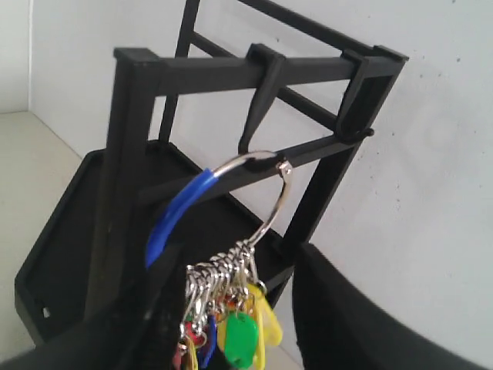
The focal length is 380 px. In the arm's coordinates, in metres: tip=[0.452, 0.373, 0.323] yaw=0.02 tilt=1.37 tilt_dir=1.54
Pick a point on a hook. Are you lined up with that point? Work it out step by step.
Hook: at (258, 108)
Spot straight below the gripper: below the image
Gap right in the image ≈ -0.001 m
Gap up in the image ≈ 0.071 m
Image right, in the arm's axes = (cos(yaw), sin(yaw)) = (cos(0.02), sin(0.02)) = (1.000, 0.020)
Image up, in the arm's axes = (-sin(yaw), cos(yaw)) = (-0.020, 1.000)
Move = gap right × image right + gap up × image up = -0.001 × (1.000, 0.020) + 0.071 × (-0.020, 1.000) = (-0.002, 0.071) m
Target = tip + move = (0.452, 0.373) + (-0.002, 0.071) = (0.450, 0.444) m
Distance to move = √((-0.002)² + 0.071²) = 0.071 m
Lined up (within 0.02 m)? 0.071 ≥ 0.02, so no
